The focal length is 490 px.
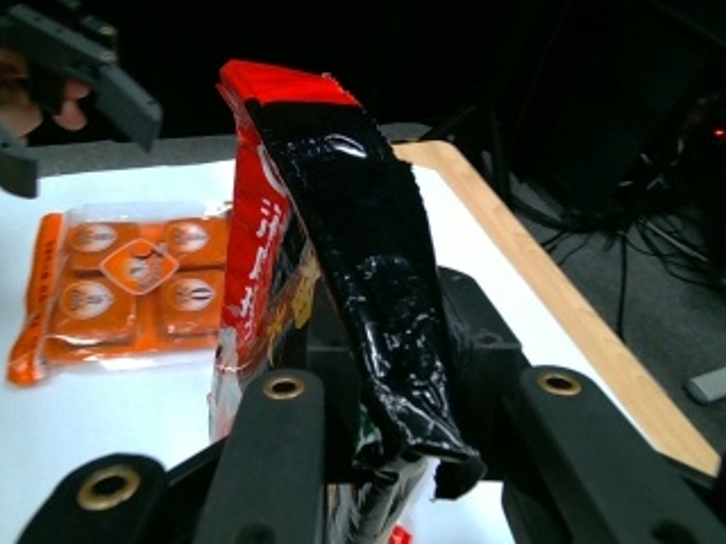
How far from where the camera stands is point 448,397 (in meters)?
0.07

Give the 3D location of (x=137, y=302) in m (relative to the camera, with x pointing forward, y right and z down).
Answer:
(0.395, -0.184, 0.025)

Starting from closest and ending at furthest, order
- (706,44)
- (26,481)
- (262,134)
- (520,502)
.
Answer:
(520,502) < (262,134) < (26,481) < (706,44)

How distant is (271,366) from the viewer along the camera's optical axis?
134 millimetres

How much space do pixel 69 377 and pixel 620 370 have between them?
49.5 cm

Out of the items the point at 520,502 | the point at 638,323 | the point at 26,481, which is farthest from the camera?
the point at 638,323

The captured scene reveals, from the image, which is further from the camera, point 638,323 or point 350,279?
point 638,323

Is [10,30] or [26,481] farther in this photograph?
[26,481]

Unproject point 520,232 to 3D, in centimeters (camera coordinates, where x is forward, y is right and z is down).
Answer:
(61.1, 19.3, -4.9)

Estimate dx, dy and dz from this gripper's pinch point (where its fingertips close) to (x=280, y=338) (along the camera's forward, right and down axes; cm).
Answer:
(1.1, -2.6, 1.0)

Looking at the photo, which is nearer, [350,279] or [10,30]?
[350,279]

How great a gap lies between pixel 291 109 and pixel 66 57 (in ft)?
0.63

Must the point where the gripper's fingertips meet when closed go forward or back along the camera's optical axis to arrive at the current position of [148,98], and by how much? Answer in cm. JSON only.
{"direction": "forward", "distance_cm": 13.2}

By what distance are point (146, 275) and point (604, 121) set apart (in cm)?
146.1

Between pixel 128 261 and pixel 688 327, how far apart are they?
164.8 cm

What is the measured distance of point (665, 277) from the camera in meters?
1.66

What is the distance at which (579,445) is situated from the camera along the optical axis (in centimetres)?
5.9

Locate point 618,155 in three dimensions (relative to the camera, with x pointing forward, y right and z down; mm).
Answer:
(1506, 770, -353)

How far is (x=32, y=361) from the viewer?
0.35 meters

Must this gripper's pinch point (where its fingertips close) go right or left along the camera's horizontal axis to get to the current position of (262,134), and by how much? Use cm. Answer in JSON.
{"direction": "left", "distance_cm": 2.6}

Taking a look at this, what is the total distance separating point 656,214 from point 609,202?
38.8 centimetres

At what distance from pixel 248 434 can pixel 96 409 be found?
35.3 cm

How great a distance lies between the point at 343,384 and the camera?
7.5 cm

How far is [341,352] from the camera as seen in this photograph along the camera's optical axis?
7.5 cm

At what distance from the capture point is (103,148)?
1385 mm

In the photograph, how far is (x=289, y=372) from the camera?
7.3 cm

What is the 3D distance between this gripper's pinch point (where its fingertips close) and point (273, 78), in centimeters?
6.4
